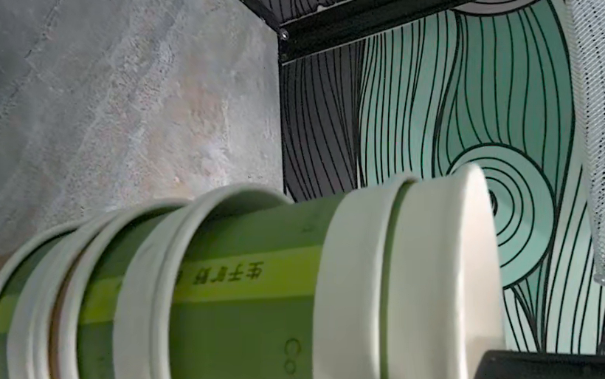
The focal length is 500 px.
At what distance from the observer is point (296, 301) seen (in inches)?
4.10

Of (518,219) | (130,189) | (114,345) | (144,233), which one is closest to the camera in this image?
(114,345)

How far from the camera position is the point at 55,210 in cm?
29.5

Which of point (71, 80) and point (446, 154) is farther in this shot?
point (446, 154)

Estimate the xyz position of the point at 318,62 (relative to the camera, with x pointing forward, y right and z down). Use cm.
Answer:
(61.0, 2.2, -14.1)

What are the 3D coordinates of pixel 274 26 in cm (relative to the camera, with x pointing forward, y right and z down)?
(58.8, -2.9, -17.2)

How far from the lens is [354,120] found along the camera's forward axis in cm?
57.3

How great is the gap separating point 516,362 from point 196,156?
30.6 cm

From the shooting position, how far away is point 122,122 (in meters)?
0.348

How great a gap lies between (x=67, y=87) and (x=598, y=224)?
14.66 inches

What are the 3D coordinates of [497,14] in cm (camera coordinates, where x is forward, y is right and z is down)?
(51.0, 20.5, -16.8)

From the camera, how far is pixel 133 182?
346 mm

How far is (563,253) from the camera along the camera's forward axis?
1.441 ft

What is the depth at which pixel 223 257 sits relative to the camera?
0.121m

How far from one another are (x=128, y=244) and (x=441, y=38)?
468 mm

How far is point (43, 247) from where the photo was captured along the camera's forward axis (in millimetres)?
180

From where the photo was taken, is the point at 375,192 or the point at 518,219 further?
the point at 518,219

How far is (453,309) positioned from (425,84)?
1.560 feet

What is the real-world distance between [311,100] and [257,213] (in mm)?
487

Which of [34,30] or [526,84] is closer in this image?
[34,30]

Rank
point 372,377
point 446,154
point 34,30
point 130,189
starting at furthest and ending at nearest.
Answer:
point 446,154, point 130,189, point 34,30, point 372,377

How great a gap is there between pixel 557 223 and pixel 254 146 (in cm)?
29.3

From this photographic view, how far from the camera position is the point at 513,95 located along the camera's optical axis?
487 millimetres
